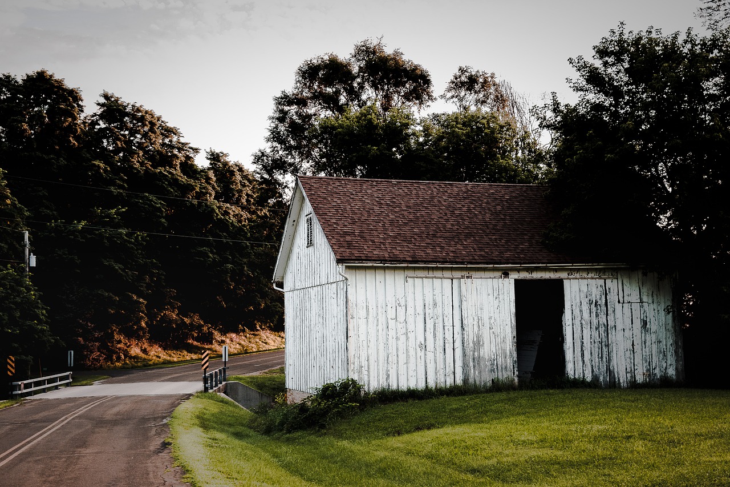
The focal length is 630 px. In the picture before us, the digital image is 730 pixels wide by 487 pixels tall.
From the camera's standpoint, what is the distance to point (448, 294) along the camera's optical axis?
1770 cm

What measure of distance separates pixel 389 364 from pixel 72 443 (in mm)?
7899

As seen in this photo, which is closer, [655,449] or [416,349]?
[655,449]

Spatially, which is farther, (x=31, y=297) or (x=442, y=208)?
(x=31, y=297)

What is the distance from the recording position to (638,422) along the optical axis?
11.0 m

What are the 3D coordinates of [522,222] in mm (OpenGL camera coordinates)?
(5106, 686, -20484)

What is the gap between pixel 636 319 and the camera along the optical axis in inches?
734

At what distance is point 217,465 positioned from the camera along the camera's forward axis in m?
11.4

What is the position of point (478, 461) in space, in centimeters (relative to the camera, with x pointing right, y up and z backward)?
(181, -347, -1005)

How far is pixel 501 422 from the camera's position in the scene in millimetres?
12516

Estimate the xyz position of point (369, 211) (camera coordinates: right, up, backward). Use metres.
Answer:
(0.15, 1.01, -19.88)

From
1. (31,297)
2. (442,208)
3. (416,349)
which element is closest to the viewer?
(416,349)

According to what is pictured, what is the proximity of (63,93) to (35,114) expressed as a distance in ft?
7.53

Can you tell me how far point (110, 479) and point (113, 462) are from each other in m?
1.56

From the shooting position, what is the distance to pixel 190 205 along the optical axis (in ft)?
149

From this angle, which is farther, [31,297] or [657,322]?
[31,297]

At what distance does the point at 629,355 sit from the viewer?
60.5 feet

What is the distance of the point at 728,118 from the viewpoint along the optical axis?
687 inches

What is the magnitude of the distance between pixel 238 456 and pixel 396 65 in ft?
111

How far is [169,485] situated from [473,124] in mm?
29539

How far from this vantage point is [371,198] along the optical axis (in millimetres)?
20750

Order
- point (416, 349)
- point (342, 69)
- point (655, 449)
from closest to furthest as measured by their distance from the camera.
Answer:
point (655, 449) → point (416, 349) → point (342, 69)

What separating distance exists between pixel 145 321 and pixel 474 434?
115ft
